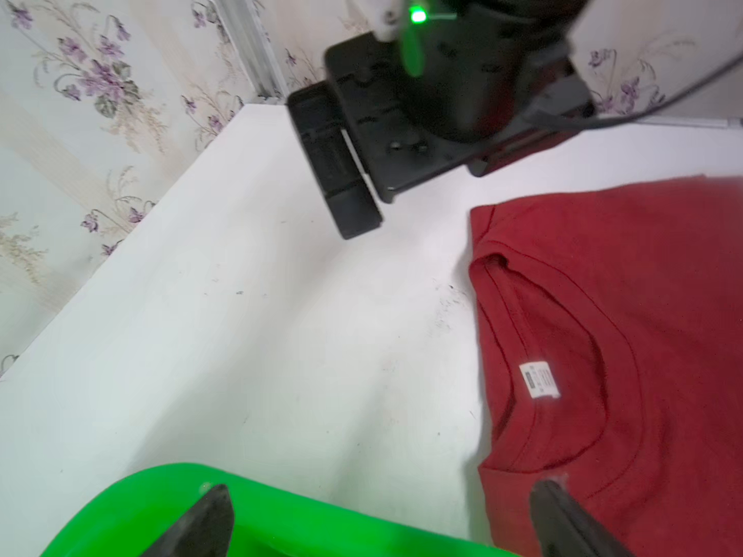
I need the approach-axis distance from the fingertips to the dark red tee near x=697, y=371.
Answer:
11.7 cm
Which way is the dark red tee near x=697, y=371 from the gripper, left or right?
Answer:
Right
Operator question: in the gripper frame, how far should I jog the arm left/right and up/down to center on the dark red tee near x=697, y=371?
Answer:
Right 20.2 cm; down 4.9 cm
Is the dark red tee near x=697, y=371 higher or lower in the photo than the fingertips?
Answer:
Higher
